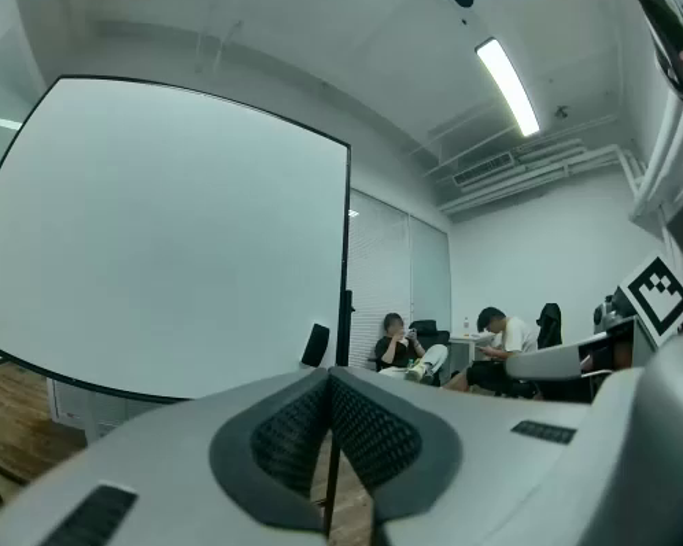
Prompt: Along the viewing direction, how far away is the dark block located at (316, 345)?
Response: 527 mm

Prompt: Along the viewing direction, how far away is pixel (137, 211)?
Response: 347 mm

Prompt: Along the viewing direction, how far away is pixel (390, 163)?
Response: 2629 mm

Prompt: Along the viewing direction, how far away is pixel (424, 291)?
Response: 2759 mm

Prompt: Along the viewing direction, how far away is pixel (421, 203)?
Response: 2965 mm

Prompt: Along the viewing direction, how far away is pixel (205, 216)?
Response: 438 mm

